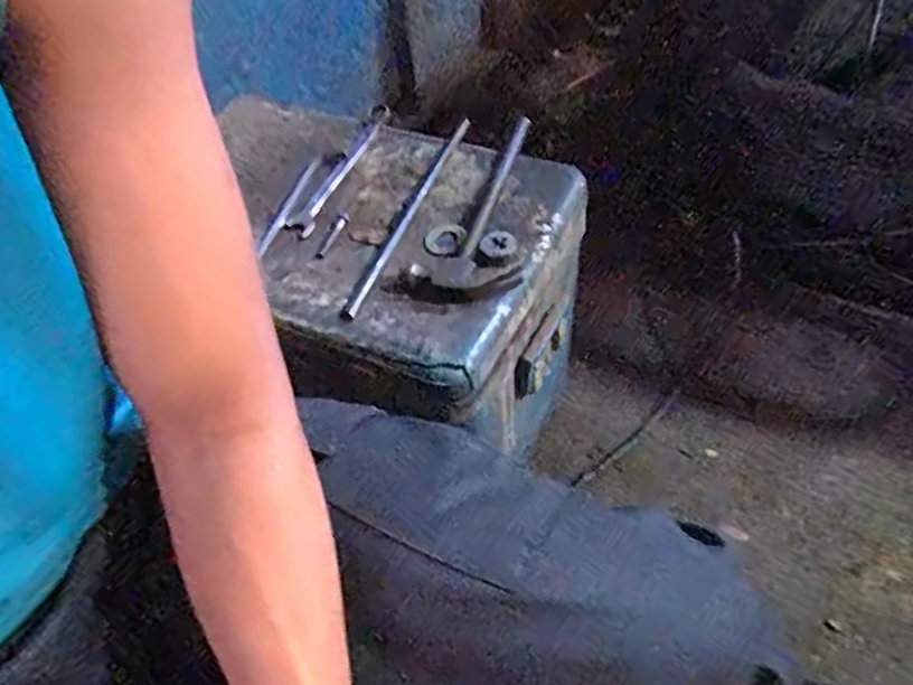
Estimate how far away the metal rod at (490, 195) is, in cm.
72.0
